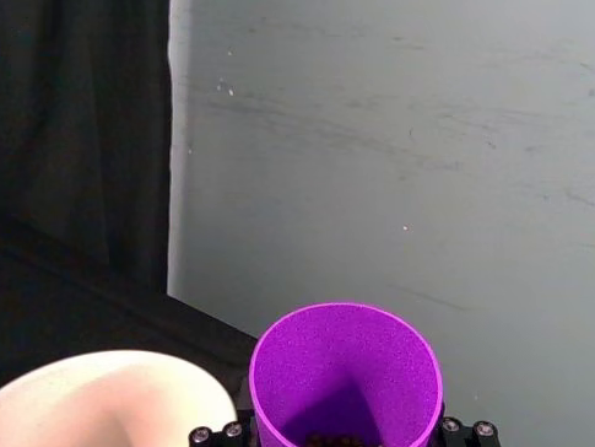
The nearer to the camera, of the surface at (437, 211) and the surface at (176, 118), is the surface at (437, 211).
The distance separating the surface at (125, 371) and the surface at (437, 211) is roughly 47.6cm.
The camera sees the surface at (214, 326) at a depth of 47.4cm.
